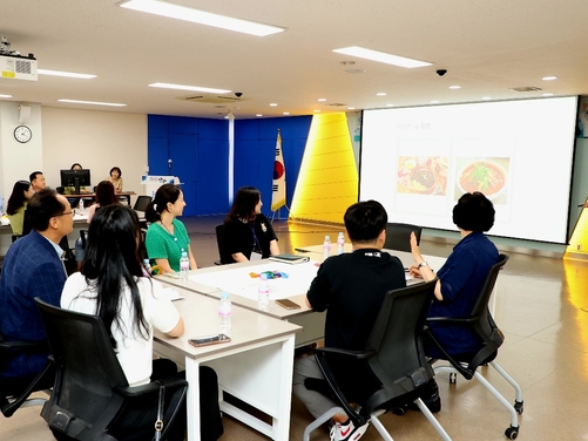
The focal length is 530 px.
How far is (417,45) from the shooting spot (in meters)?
4.92

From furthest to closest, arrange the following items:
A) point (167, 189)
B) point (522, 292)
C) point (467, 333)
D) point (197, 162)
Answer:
point (197, 162) > point (522, 292) > point (167, 189) > point (467, 333)

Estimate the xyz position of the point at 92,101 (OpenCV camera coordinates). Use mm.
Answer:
(-3804, -2245, 9857)

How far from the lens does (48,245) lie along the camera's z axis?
2438 millimetres

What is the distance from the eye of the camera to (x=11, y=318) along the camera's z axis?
2.34m

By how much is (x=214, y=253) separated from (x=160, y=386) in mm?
6288

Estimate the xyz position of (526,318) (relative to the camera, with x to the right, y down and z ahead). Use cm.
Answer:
(228, 96, 540)

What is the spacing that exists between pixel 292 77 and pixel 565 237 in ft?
17.5

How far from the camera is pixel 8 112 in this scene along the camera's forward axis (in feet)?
33.3

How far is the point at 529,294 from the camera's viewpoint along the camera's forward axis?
21.0 ft

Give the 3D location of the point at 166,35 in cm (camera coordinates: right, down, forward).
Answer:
(-111, -160, 457)

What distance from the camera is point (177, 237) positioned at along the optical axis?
13.0ft

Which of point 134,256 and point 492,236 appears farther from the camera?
point 492,236

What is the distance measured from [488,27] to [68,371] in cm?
391

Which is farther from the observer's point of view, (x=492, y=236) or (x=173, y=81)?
(x=492, y=236)

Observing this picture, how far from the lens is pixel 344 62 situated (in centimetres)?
583

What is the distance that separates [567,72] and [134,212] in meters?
5.93

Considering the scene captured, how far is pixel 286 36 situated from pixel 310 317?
2435mm

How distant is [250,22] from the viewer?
4.14 m

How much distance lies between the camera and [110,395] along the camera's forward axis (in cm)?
197

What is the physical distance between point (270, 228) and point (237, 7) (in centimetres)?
187

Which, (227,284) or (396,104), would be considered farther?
(396,104)

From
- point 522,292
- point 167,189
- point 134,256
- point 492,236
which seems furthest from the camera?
point 492,236
